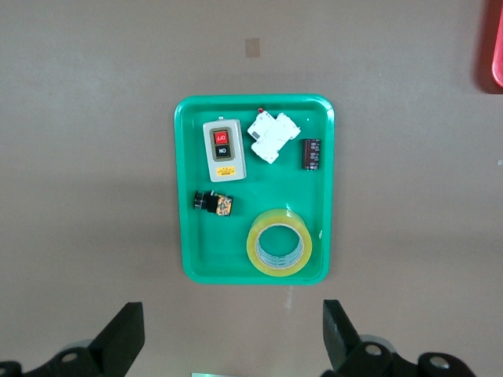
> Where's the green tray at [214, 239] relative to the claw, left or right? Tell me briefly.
Left, as far as I can tell.
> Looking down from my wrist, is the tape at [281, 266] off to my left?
No
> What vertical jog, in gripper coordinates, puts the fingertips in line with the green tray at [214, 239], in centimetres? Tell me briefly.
The gripper should go 6.3 centimetres down.
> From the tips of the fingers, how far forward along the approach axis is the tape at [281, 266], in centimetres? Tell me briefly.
Approx. 35.7 centimetres.
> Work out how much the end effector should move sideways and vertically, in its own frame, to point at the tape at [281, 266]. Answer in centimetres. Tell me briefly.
Shift 5.8 centimetres right and 9.9 centimetres down.
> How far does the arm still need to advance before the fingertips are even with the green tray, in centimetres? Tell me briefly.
Roughly 40.1 centimetres ahead of the tips.
